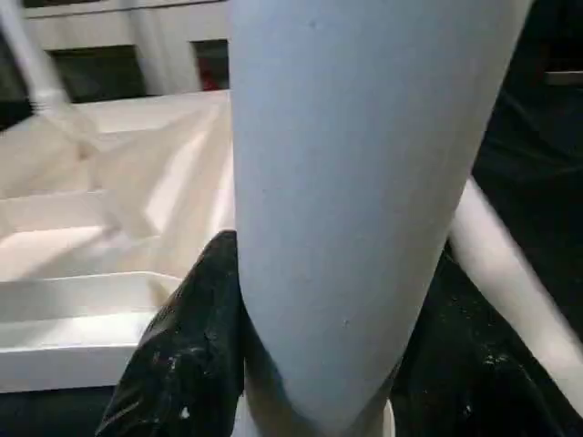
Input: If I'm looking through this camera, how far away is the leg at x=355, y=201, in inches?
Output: 2.0 inches
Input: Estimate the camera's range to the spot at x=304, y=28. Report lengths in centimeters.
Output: 4.2 centimeters
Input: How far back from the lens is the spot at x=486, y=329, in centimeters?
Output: 6.1 centimeters
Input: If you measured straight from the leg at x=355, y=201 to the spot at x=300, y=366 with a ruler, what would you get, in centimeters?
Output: 3.6 centimeters
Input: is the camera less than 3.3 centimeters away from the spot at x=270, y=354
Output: No
